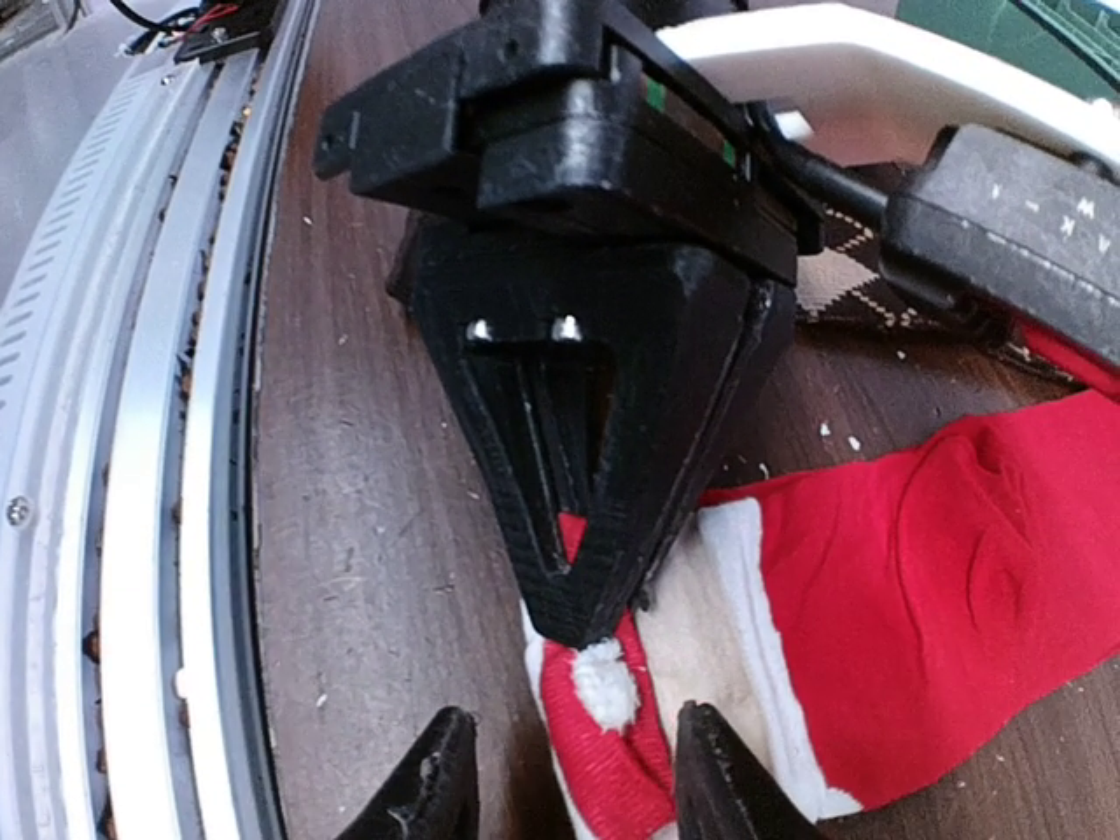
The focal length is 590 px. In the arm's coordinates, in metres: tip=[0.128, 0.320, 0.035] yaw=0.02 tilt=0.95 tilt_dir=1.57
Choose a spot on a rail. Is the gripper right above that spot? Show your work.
Rail: at (107, 527)
Spot straight below the gripper: (576, 735)
Offset right in the picture ≈ -0.135 m
Offset up in the picture ≈ 0.044 m
Picture right, in the arm's axes = (cos(yaw), sin(yaw)) = (cos(0.02), sin(0.02)) = (1.000, 0.020)
Picture up, in the arm's axes = (-sin(yaw), cos(yaw)) = (-0.020, 1.000)
Move = offset right × picture right + offset up × picture up = -0.135 × (1.000, 0.020) + 0.044 × (-0.020, 1.000) = (-0.136, 0.041) m
New position = tip + move = (0.128, 0.320) + (-0.136, 0.041) = (-0.008, 0.361) m
Distance to move = √((-0.136)² + 0.041²) = 0.142 m
Lined up (within 0.02 m)? 0.142 ≥ 0.02, so no
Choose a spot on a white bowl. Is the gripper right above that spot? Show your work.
White bowl: at (839, 70)
Spot straight below the gripper: (576, 735)
Offset right in the picture ≈ 0.038 m
Offset up in the picture ≈ 0.077 m
Picture right, in the arm's axes = (cos(yaw), sin(yaw)) = (cos(0.02), sin(0.02)) = (1.000, 0.020)
Picture up, in the arm's axes = (-sin(yaw), cos(yaw)) = (-0.020, 1.000)
Move = offset right × picture right + offset up × picture up = 0.038 × (1.000, 0.020) + 0.077 × (-0.020, 1.000) = (0.036, 0.078) m
New position = tip + move = (0.128, 0.320) + (0.036, 0.078) = (0.164, 0.398) m
Distance to move = √(0.036² + 0.078²) = 0.086 m
Lined up (within 0.02 m)? 0.086 ≥ 0.02, so no
